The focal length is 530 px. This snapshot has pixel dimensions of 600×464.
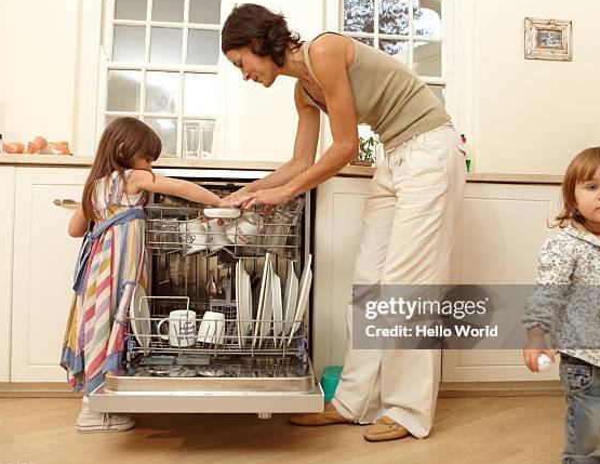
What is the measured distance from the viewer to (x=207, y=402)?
1316 mm

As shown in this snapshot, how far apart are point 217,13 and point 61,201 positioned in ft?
4.98

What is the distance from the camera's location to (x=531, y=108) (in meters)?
2.86

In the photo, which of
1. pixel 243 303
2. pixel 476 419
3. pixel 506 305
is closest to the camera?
pixel 243 303

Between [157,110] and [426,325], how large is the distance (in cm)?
192

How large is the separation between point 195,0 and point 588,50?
2.18 m

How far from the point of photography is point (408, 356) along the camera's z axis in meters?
1.69

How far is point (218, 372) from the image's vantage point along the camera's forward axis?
1.45m

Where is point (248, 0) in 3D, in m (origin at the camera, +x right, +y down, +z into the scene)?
(-0.27, -1.18, 2.70)

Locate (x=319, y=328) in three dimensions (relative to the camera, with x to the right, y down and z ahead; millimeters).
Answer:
(72, 357, 1965)

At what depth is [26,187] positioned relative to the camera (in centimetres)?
194

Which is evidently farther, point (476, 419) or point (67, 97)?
point (67, 97)

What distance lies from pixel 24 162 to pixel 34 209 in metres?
0.17

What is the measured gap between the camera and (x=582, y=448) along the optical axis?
1.20 m

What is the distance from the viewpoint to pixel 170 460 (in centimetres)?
143

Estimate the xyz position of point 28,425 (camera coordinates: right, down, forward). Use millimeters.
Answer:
(-873, 623, 1691)

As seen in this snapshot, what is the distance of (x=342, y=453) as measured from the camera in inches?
59.2

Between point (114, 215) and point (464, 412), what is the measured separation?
1397mm

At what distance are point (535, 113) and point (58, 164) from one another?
2.38m

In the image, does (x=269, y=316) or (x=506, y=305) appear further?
(x=506, y=305)

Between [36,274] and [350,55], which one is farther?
[36,274]

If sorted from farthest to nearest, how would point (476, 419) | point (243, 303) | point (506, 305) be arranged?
1. point (506, 305)
2. point (476, 419)
3. point (243, 303)

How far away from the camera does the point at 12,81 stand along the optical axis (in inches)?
102
